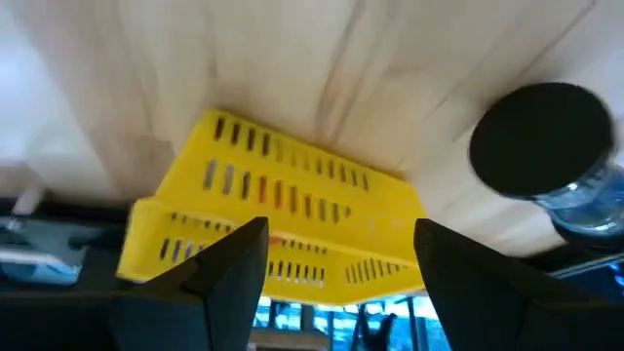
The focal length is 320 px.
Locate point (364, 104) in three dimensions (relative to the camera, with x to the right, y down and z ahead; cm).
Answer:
(2.3, -3.2, 14.0)

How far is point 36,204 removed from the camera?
210 millimetres

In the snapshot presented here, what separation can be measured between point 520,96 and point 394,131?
0.053 metres

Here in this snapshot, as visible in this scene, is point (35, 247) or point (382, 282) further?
point (35, 247)

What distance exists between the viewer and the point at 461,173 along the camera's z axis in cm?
18.5

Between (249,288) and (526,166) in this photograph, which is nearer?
(249,288)

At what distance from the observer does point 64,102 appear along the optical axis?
0.463 ft

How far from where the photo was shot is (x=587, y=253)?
25.6 centimetres

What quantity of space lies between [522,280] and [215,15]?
0.114 meters

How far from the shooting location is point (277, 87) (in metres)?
0.132

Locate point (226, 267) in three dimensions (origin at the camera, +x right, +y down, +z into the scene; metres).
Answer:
(-0.019, 0.020, 0.070)

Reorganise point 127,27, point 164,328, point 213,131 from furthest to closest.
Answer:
1. point 213,131
2. point 127,27
3. point 164,328

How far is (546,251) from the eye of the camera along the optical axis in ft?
0.951

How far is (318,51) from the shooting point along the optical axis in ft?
0.384

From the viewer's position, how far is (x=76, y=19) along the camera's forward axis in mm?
108

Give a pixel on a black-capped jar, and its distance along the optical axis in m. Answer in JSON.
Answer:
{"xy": [546, 155], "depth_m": 0.112}

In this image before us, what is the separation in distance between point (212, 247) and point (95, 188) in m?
0.173

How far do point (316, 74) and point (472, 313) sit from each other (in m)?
0.097
